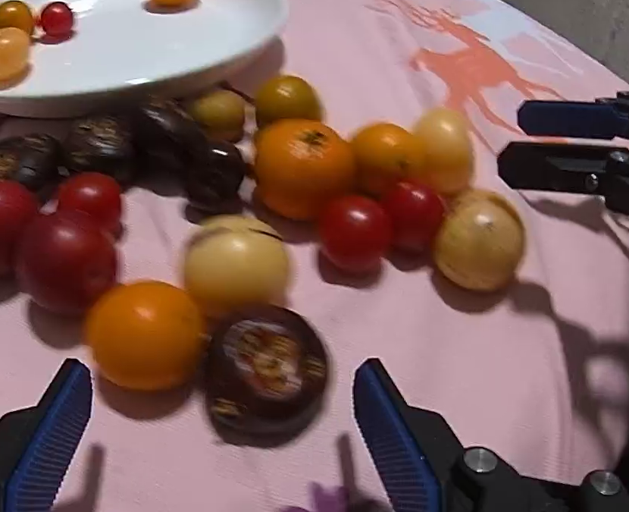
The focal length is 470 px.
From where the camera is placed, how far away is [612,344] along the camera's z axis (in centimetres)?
18.4

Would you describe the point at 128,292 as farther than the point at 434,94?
No

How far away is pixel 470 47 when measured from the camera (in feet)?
1.247

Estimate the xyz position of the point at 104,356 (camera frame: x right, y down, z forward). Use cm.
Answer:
(-6.2, 3.1, 12.8)

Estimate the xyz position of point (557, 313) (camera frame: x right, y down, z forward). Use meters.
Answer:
(0.112, 0.026, 0.191)

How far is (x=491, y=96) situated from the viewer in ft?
1.064

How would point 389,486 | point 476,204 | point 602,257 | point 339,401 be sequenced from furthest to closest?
point 602,257, point 476,204, point 339,401, point 389,486

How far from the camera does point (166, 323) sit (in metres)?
0.133

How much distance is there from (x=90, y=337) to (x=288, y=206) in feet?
0.320

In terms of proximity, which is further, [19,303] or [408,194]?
[408,194]

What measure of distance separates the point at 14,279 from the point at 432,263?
179 mm

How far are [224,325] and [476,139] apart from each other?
0.197 metres

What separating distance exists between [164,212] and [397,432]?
0.149 meters

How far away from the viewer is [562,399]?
16.3 cm

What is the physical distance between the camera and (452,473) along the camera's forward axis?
77 mm

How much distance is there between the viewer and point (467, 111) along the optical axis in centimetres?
28.3

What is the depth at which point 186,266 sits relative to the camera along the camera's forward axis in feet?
0.516

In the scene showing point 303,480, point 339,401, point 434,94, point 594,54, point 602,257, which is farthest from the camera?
point 594,54

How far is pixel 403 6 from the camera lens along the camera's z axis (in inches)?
16.12

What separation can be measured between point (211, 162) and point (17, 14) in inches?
8.77

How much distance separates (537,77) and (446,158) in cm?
23.0

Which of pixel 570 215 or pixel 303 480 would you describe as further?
pixel 570 215

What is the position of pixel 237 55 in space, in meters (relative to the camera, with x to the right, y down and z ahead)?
(-0.038, -0.108, 0.234)
